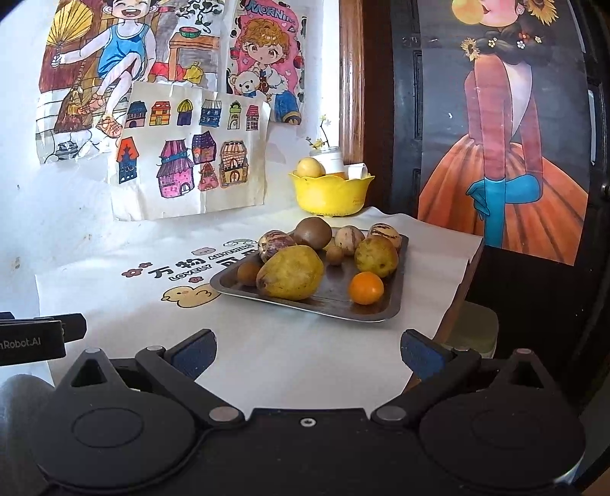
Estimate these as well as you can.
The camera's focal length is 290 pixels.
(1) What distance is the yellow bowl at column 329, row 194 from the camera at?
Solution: 63.4 cm
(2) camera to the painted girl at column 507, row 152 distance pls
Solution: 68.2 cm
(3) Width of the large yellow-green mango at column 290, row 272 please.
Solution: 6.1 cm
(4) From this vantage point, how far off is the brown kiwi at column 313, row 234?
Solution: 43.9 cm
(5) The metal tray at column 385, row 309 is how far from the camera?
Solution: 25.6 cm
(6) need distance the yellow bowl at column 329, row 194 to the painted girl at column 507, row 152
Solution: 60.6 cm
